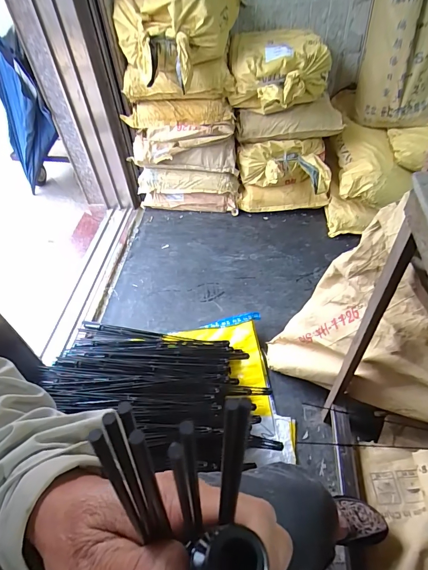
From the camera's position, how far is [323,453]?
97.3 cm

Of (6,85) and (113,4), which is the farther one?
(6,85)

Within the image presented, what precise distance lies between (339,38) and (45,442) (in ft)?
6.205

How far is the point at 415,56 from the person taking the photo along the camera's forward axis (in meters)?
1.305

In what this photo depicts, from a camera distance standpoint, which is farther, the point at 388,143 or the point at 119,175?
the point at 119,175

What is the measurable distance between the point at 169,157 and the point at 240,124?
1.110 feet

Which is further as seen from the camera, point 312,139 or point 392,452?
point 312,139

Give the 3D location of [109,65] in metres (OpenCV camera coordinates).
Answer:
(-0.449, -0.944, 1.495)

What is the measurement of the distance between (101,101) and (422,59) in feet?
4.402

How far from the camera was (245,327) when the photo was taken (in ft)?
3.977

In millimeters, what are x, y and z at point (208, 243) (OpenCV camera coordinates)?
(-26, -194, 1624)

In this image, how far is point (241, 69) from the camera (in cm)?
126.6

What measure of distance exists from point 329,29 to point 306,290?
112.1 cm

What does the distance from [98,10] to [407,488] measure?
1.891 m

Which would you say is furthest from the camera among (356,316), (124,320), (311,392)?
(124,320)

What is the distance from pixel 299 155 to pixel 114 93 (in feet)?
2.798

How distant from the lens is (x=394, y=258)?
51.8 cm

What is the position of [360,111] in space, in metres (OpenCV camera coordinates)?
(0.653, -0.774, 1.553)

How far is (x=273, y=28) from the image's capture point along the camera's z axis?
1.543m

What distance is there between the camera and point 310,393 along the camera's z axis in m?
1.090

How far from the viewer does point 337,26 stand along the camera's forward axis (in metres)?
1.464

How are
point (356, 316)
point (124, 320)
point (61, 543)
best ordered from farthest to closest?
point (124, 320), point (356, 316), point (61, 543)

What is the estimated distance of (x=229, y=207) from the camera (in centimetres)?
172.9
